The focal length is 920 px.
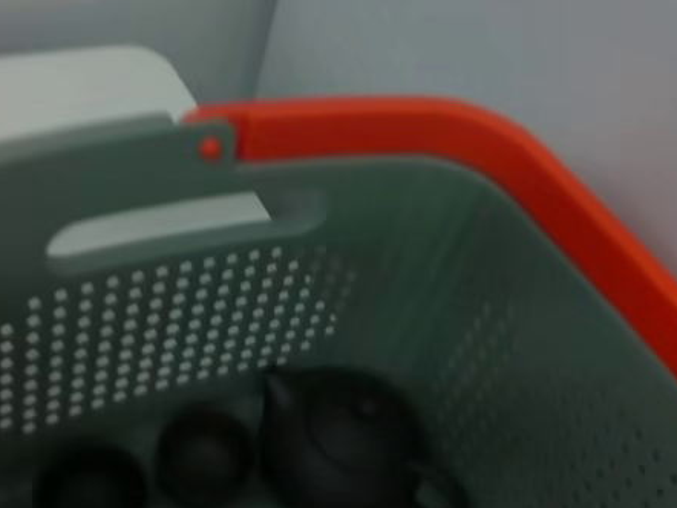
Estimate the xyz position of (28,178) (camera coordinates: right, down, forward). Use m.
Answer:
(-0.101, -0.025, 0.302)

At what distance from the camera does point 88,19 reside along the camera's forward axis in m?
0.656

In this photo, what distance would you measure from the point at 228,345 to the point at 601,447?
0.557ft

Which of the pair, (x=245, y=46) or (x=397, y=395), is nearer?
(x=397, y=395)

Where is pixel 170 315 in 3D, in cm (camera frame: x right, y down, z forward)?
(-7.2, 2.7, 39.6)

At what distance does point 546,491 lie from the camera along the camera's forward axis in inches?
15.72

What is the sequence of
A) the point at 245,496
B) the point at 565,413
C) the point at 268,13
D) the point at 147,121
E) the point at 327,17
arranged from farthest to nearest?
the point at 268,13 → the point at 327,17 → the point at 245,496 → the point at 565,413 → the point at 147,121

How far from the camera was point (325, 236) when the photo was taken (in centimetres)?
39.8

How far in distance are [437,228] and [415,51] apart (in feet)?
0.441

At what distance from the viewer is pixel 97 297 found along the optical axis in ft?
1.208

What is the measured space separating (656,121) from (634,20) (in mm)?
40

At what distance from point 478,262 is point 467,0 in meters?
0.135

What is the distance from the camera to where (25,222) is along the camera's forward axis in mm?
317

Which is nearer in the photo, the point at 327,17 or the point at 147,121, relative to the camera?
the point at 147,121

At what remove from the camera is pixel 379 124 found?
14.54 inches

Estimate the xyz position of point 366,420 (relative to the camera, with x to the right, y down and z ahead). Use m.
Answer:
(0.013, 0.076, 0.423)

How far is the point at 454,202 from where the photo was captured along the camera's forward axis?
39.3 centimetres

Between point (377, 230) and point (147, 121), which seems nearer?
point (147, 121)

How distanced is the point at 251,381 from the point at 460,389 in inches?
4.07

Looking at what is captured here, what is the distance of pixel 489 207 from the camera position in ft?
1.276

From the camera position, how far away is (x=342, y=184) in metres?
0.379

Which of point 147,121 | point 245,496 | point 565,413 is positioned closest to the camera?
point 147,121

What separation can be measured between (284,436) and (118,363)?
0.267 feet
